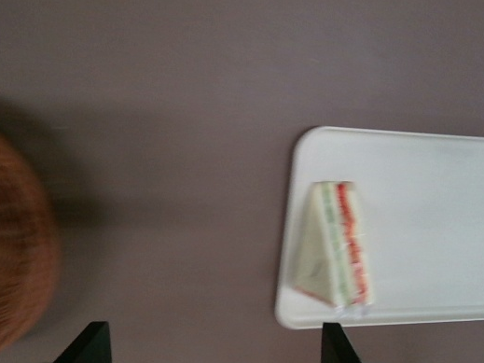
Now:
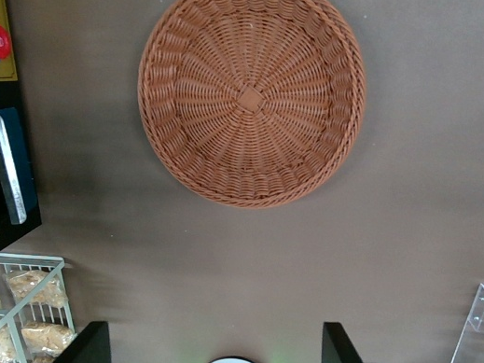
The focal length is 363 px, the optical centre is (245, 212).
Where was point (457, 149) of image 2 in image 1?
[203, 273]
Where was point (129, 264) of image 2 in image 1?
out of view
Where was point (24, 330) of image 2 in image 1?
out of view
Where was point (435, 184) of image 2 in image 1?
[187, 310]
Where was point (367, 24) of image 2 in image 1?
[63, 135]
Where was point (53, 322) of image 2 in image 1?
out of view
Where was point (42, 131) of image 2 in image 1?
out of view
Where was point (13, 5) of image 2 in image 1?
out of view
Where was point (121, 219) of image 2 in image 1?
out of view
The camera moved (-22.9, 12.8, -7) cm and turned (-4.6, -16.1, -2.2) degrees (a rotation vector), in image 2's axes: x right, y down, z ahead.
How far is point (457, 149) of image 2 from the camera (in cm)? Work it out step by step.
Same point in image 1: (203, 273)
Lens distortion: small
Corrected for the turn = (203, 273) rotated by (4.6, 16.1, 2.2) degrees = (304, 244)
Parallax in x = 304 - 457 = -153 px
Pixels from centre = 304 - 245 = 59 px
Depth = (focal length * move right - pixels from centre * move ahead) / parallax = (363 * (-22.9) - 59 * (-7)) / (-153) = (-8312.7 - (-413)) / (-153) = -7899.7 / (-153) = 51.6 cm
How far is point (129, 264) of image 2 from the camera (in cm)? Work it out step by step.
Same point in image 1: out of view, so can't triangulate
Depth by eye ~ 65.4 cm
